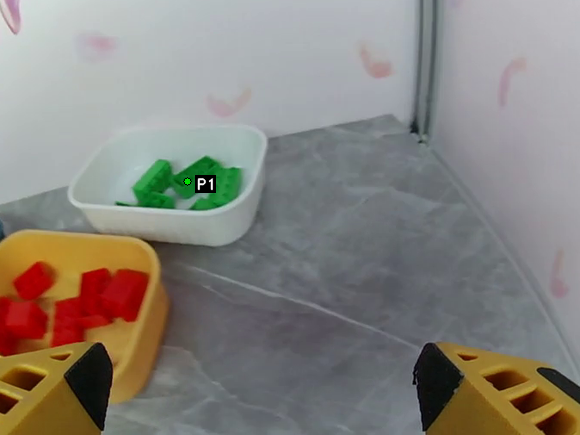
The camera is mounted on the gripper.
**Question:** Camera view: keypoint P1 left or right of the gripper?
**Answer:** Left

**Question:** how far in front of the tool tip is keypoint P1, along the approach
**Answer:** 35.7cm

